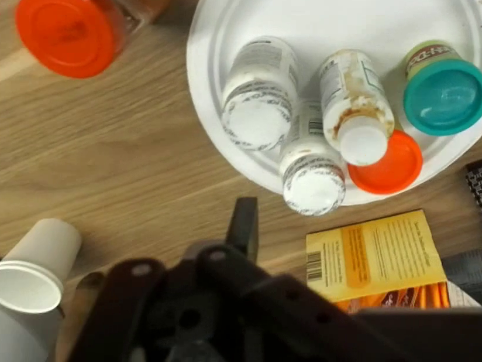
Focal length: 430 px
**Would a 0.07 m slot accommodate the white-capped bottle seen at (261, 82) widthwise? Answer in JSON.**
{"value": true}

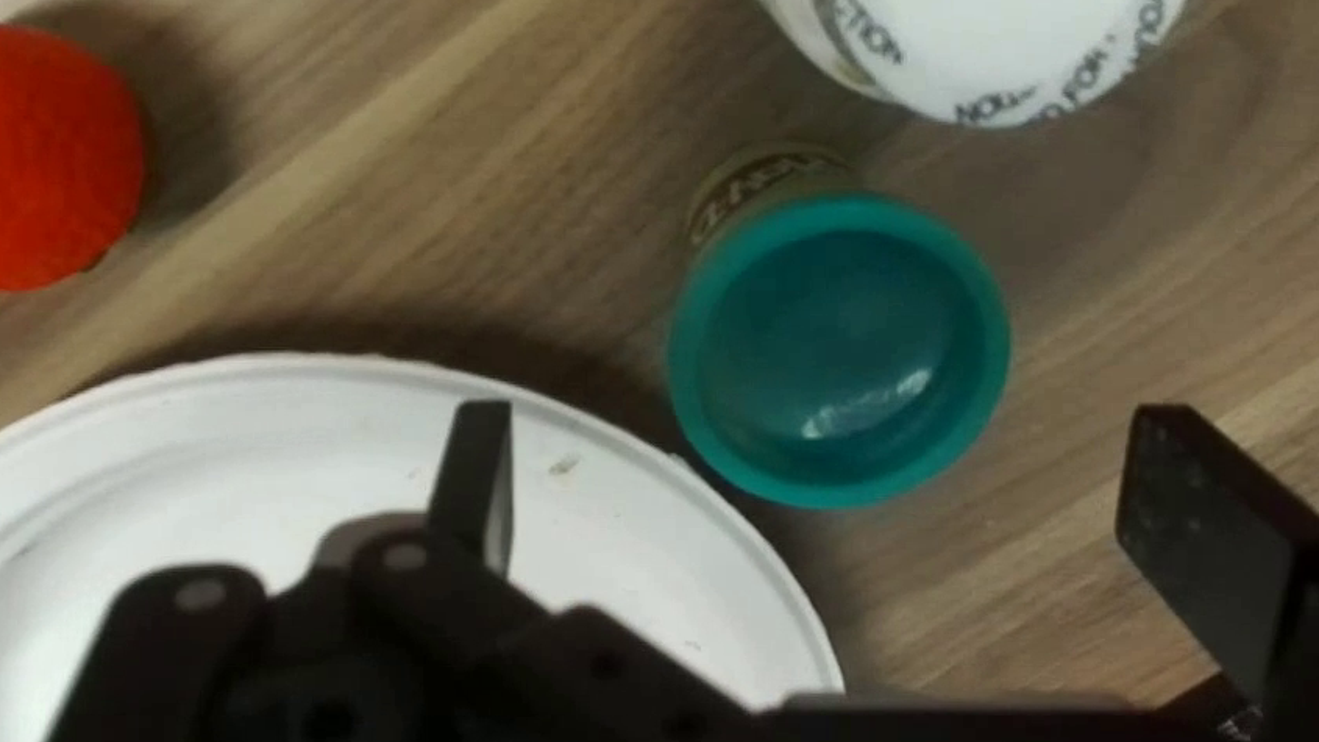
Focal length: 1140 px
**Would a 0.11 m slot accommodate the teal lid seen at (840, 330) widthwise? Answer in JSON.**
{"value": true}

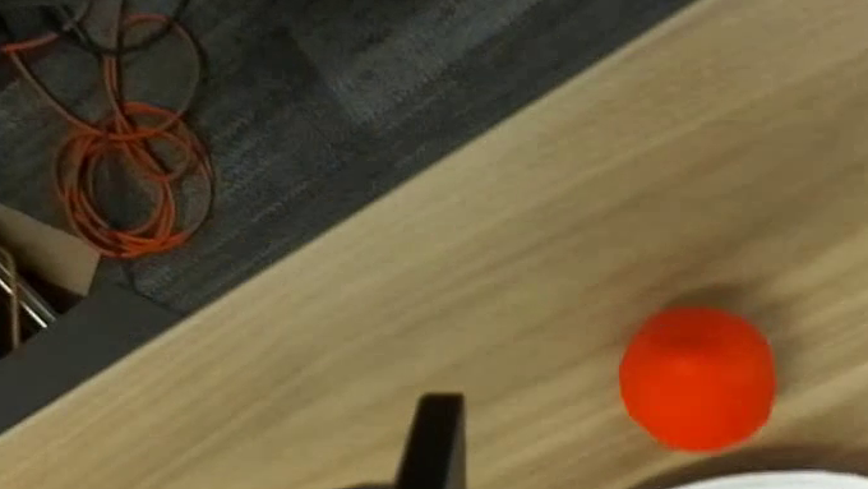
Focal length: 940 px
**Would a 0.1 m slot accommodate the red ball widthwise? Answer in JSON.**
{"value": true}

